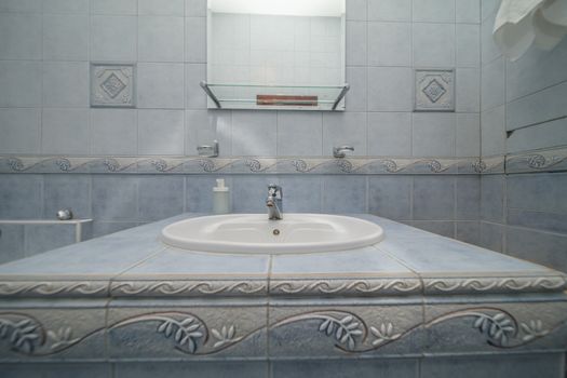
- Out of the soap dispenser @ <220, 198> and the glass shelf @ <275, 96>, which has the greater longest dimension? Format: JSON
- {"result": "glass shelf"}
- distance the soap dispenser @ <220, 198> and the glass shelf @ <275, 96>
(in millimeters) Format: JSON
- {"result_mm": 462}
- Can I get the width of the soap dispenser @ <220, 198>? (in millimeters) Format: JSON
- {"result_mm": 63}
